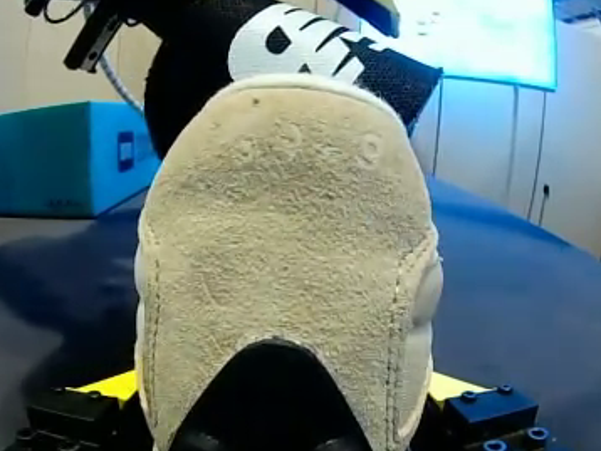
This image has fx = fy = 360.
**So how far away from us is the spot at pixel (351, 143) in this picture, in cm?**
Approx. 7.9 centimeters

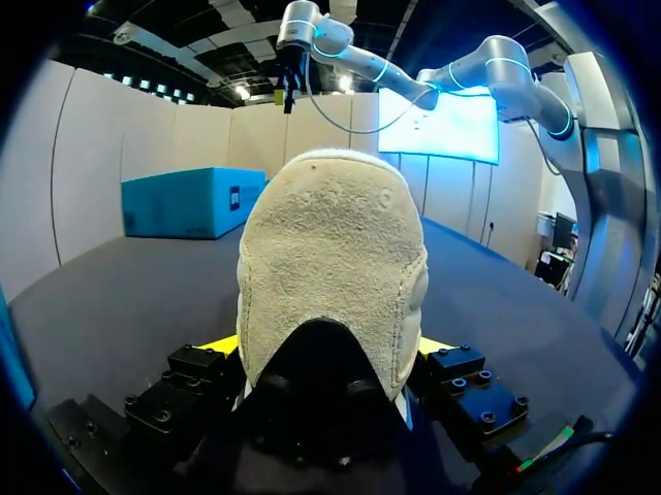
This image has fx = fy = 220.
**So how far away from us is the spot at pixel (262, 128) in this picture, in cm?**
Approx. 219.8 centimeters

